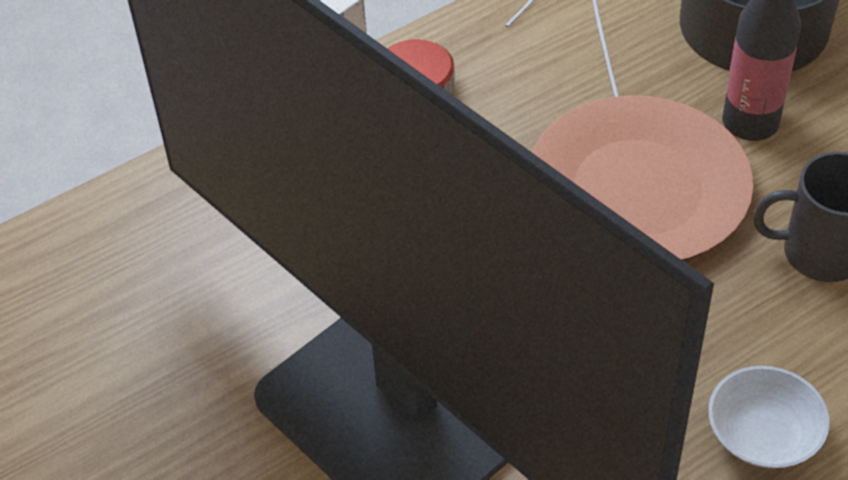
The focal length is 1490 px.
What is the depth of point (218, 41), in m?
1.153
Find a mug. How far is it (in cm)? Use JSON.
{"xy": [812, 222], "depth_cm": 137.6}
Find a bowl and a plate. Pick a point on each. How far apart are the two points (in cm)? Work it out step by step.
Bowl: at (768, 416), depth ≈ 132.9 cm
Plate: at (655, 167), depth ≈ 152.0 cm
Gap in the image plane ≈ 24.2 cm
Depth gap = 152.0 - 132.9 = 19.1 cm
Total distance = sqrt(gap in the image plane^2 + depth gap^2) = sqrt(24.2^2 + 19.1^2) = 30.8 cm
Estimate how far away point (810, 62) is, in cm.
161.2
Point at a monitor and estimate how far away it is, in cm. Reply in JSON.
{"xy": [424, 259], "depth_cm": 109.8}
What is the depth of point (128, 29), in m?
2.587
